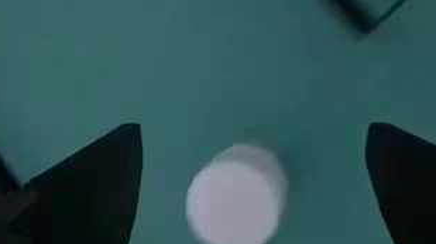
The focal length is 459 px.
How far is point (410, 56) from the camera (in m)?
0.201
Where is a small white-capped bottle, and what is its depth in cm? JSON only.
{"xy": [237, 200], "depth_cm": 14.4}
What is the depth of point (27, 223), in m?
0.062
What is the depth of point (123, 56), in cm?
22.2
